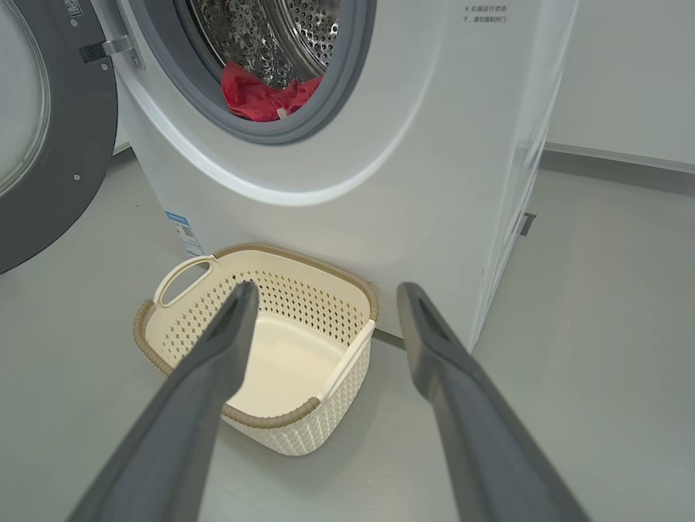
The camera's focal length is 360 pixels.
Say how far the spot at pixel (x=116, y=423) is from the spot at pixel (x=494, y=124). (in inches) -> 23.3 in.
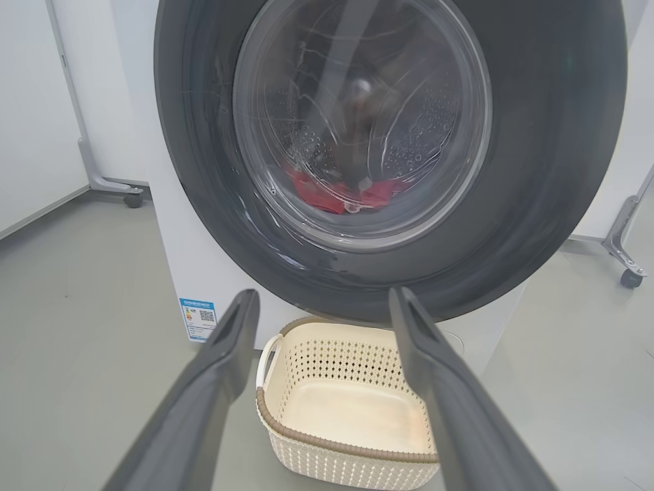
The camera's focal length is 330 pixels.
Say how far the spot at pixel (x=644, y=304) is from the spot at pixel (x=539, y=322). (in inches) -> 14.4 in.
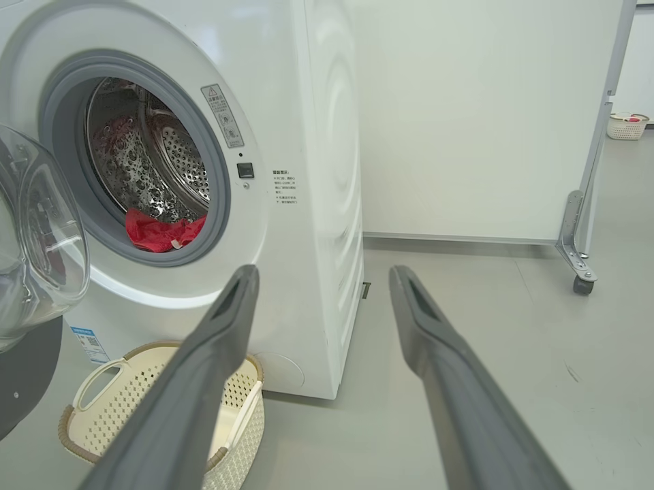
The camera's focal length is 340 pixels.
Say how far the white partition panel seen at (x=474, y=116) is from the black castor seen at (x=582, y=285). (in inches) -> 19.7 in.
